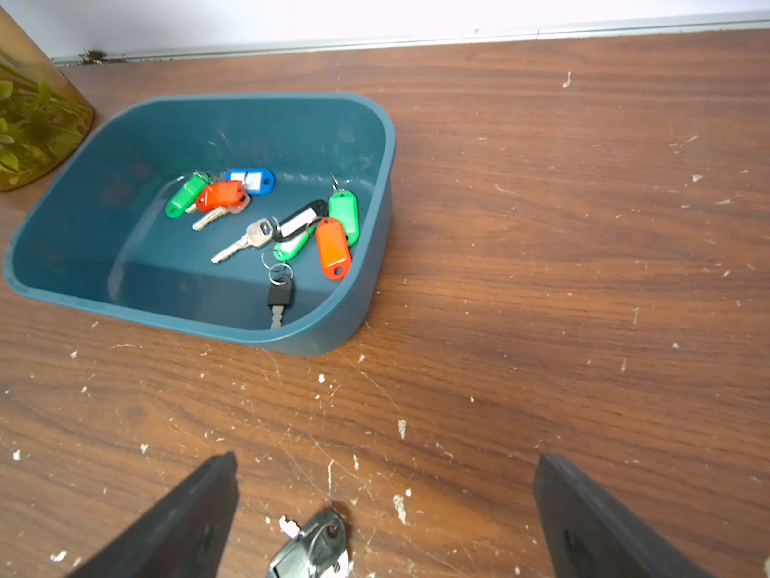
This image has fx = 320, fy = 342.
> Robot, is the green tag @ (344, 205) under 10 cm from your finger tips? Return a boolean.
False
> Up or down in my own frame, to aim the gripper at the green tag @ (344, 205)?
Up
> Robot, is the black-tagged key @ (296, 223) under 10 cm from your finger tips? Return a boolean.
False
